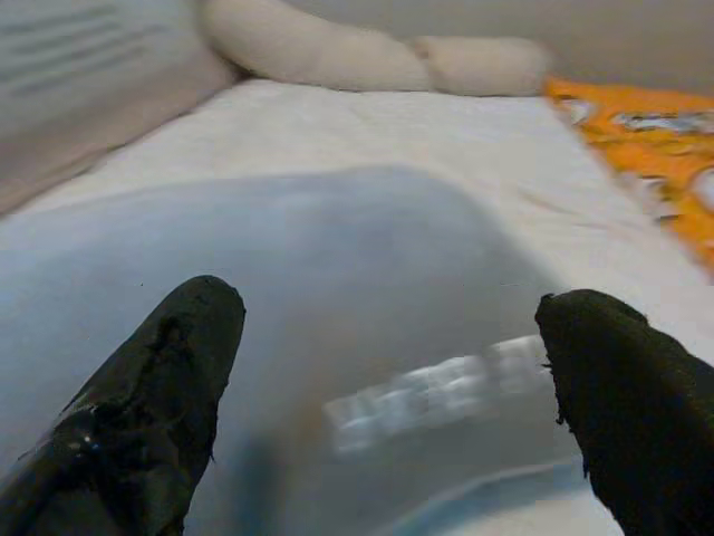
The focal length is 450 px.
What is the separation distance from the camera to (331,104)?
0.843 metres

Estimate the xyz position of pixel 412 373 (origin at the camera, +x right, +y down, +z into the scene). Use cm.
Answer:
(2.1, 4.3, 17.8)

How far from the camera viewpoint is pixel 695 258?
1.531ft

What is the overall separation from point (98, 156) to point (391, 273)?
56.8 cm

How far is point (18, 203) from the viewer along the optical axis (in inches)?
19.90

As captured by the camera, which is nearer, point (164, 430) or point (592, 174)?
point (164, 430)

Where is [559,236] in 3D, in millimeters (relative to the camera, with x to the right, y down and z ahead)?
(224, -32, 502)

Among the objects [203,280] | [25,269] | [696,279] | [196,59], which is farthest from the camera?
[196,59]

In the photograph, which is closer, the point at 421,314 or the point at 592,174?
the point at 421,314

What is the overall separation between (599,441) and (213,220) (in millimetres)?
170

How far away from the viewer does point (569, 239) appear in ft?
1.628

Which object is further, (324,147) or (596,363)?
(324,147)

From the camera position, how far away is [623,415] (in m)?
0.073

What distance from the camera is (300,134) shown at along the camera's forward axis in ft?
2.386

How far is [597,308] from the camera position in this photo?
8.5 cm

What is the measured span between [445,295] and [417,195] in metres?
0.073

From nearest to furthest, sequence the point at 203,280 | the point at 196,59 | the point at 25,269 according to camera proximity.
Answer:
the point at 203,280
the point at 25,269
the point at 196,59

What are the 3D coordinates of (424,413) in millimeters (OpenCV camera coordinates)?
(26, 58, 177)

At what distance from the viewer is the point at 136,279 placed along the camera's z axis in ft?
0.562

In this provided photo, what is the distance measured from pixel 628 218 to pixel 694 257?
87 millimetres

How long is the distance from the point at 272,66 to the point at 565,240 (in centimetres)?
69.9

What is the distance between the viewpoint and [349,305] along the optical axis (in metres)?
0.183

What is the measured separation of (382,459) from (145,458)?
0.125m
